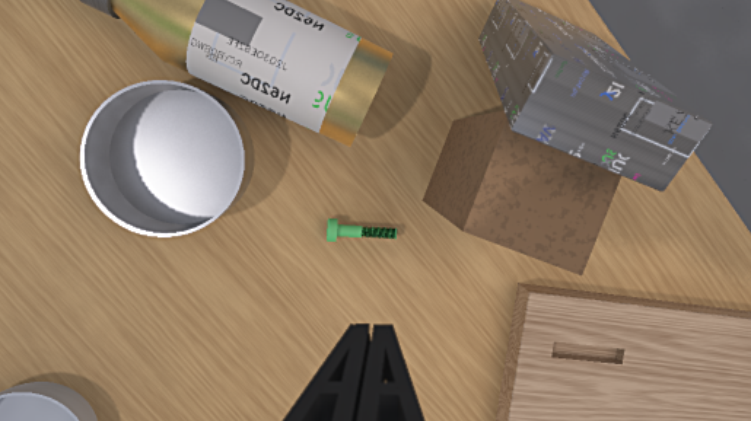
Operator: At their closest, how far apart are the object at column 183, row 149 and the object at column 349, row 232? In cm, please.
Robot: 4.1
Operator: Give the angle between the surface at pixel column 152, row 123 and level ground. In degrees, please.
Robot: 0
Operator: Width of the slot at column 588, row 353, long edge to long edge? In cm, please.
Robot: 0.8
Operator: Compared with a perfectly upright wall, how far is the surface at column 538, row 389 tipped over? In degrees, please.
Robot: 90
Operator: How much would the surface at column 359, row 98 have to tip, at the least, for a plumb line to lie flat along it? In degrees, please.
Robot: 82
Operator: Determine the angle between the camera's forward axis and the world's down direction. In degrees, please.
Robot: 8
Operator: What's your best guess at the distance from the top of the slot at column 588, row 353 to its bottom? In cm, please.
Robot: 0.7
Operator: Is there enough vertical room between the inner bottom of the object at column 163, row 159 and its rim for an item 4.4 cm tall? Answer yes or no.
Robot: no
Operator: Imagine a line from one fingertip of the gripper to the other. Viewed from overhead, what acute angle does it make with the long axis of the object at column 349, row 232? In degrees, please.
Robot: 4
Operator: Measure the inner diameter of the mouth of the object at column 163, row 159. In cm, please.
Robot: 6.3
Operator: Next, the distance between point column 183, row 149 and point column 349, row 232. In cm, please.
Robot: 8.6
